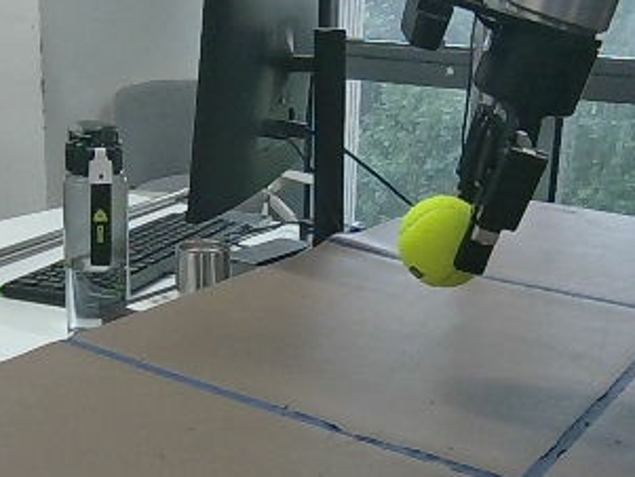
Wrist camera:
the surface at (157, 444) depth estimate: 0.62 metres.
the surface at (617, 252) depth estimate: 1.14 metres.
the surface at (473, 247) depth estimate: 0.66 metres.
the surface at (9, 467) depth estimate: 0.59 metres.
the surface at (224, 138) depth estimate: 1.10 metres.
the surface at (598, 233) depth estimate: 1.23 metres.
